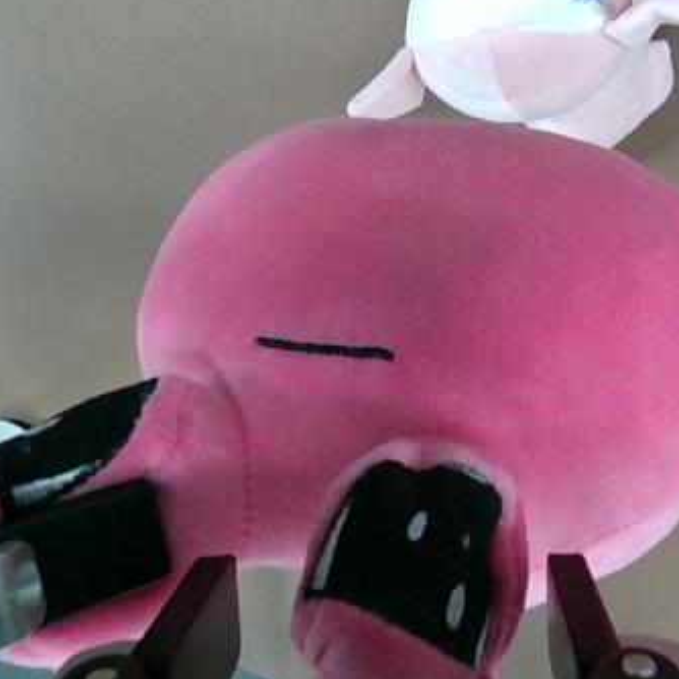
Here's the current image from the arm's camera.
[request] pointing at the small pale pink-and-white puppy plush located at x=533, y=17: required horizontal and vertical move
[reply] right 5.1 centimeters and up 15.8 centimeters
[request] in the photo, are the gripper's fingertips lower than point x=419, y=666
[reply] no
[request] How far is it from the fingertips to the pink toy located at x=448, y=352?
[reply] 5.1 centimeters
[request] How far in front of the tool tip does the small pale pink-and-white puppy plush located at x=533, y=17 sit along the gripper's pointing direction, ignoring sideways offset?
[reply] 18.3 centimeters
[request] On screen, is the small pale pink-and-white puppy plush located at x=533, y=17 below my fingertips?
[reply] no
